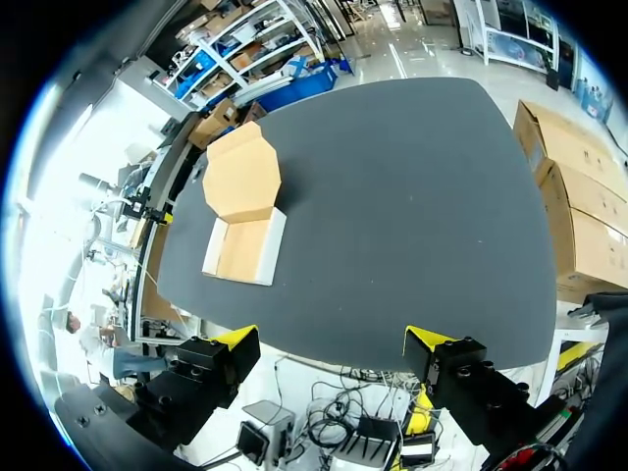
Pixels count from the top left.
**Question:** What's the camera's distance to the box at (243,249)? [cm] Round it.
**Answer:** About 43 centimeters from the camera.

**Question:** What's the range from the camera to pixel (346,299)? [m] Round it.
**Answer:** About 0.31 meters.

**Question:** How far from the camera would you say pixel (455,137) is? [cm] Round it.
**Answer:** The camera is 30 centimeters from pixel (455,137).

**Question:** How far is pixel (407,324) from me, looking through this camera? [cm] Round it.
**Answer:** About 26 centimeters from the camera.

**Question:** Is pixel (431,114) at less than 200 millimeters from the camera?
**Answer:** no

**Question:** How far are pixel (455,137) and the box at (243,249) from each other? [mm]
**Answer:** Roughly 505 millimeters in a straight line.

